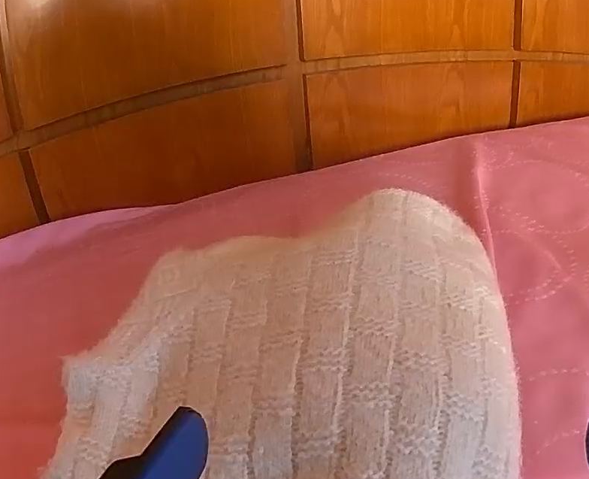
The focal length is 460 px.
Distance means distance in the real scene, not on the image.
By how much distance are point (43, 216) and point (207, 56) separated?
0.286m

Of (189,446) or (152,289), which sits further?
(152,289)

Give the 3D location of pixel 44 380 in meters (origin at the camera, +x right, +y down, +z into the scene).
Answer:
(-0.201, 0.101, 0.315)

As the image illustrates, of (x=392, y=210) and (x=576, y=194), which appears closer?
(x=392, y=210)

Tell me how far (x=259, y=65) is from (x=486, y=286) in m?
0.419

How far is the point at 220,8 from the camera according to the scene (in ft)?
1.601

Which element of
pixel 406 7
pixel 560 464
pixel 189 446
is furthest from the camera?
pixel 406 7

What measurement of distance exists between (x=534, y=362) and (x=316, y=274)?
0.156m

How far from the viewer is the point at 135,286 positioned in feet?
1.323

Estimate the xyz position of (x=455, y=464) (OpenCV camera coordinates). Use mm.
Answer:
(52, 76, 136)

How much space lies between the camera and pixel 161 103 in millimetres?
530

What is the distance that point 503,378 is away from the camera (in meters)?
0.169

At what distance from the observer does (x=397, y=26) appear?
20.91 inches

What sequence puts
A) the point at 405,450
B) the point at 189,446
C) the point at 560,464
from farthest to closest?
the point at 560,464, the point at 405,450, the point at 189,446

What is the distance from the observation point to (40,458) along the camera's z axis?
0.837ft

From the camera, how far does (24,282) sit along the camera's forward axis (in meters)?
0.444

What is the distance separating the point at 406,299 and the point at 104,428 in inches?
5.70

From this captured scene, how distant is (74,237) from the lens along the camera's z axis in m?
0.513

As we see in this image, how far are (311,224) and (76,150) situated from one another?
31.6 cm

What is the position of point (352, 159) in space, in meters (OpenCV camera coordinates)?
(0.076, -0.109, 0.622)

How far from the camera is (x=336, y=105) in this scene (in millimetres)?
577

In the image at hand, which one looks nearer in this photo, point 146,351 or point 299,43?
point 146,351

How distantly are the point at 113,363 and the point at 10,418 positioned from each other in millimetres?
179
